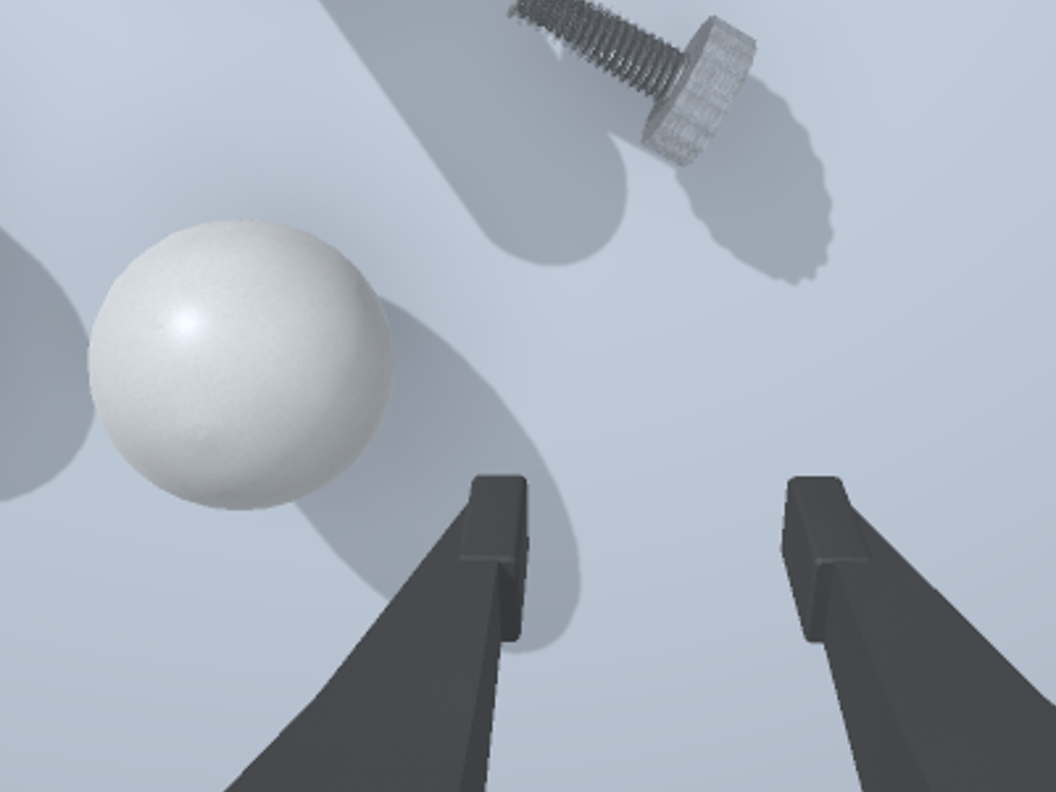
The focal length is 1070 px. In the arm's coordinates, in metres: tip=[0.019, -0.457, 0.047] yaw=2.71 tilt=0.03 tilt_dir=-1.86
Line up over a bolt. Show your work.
Bolt: at (649, 64)
Where the gripper would land: (632, 263)
Gap right in the image ≈ 0.002 m
Gap up in the image ≈ 0.047 m
Image right, in the arm's axes = (cos(yaw), sin(yaw)) = (cos(2.71), sin(2.71)) = (-0.908, 0.418)
Image up, in the arm's axes = (-sin(yaw), cos(yaw)) = (-0.418, -0.908)
Move = gap right · image right + gap up · image up = 0.002 · (-0.908, 0.418) + 0.047 · (-0.418, -0.908) = (-0.021, -0.042) m
Target = tip + move = (0.019, -0.457) + (-0.021, -0.042) = (-0.002, -0.499) m
Distance to move = √((-0.021)² + (-0.042)²) = 0.047 m
Lined up before moving (within 0.02 m)? 0.047 ≥ 0.02, so no
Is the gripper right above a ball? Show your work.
Ball: at (240, 364)
Where the gripper would land: (632, 263)
Gap right in the image ≈ -0.073 m
Gap up in the image ≈ -0.001 m
Image right, in the arm's axes = (cos(yaw), sin(yaw)) = (cos(2.71), sin(2.71)) = (-0.908, 0.418)
Image up, in the arm's axes = (-sin(yaw), cos(yaw)) = (-0.418, -0.908)
Move = gap right · image right + gap up · image up = -0.073 · (-0.908, 0.418) + (-0.001) · (-0.418, -0.908) = (0.067, -0.030) m
Target = tip + move = (0.019, -0.457) + (0.067, -0.030) = (0.086, -0.487) m
Distance to move = √(0.067² + (-0.030)²) = 0.073 m
Lined up (within 0.02 m)? 0.073 ≥ 0.02, so no
